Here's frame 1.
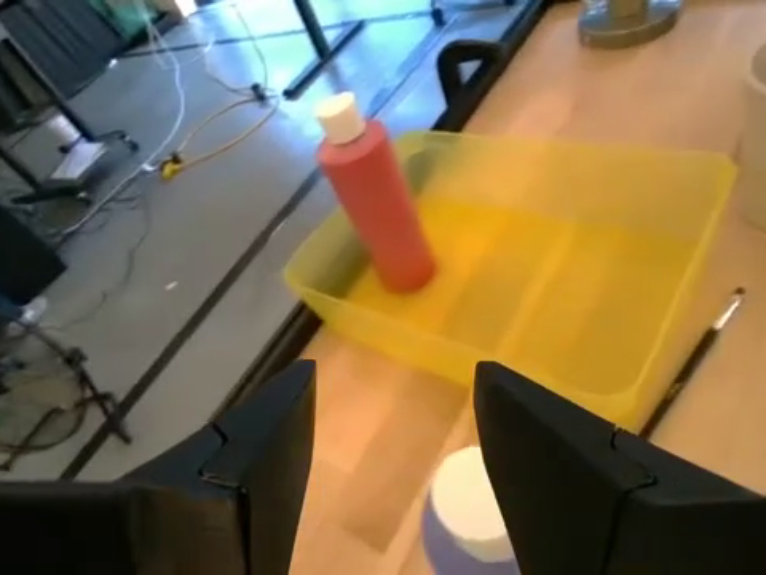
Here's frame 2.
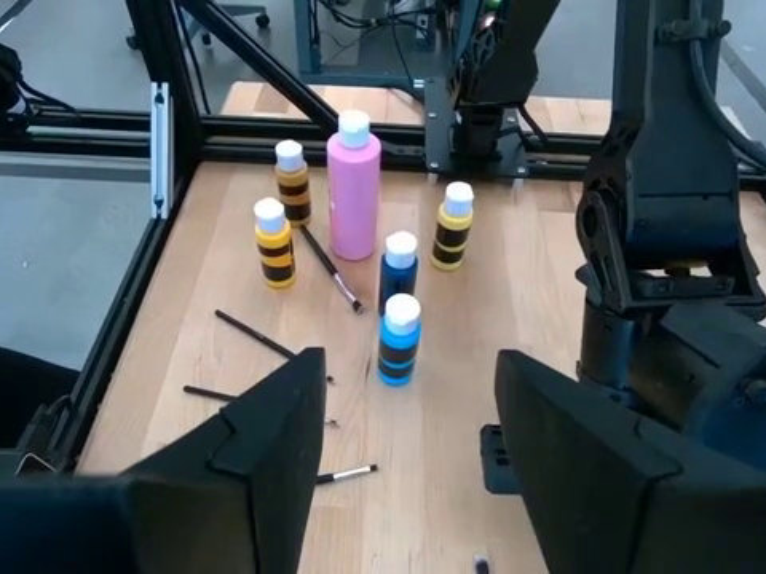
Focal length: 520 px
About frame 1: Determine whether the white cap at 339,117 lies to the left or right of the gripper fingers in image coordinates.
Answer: left
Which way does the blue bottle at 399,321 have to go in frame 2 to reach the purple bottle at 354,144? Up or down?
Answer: up
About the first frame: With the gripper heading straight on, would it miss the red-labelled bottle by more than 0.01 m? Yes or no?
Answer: yes
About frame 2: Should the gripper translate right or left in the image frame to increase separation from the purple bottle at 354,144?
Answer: right
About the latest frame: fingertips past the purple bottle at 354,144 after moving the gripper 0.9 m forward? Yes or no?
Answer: yes
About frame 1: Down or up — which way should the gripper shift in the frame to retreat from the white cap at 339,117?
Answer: down
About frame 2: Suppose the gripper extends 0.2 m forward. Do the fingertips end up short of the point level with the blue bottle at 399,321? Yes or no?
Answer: yes
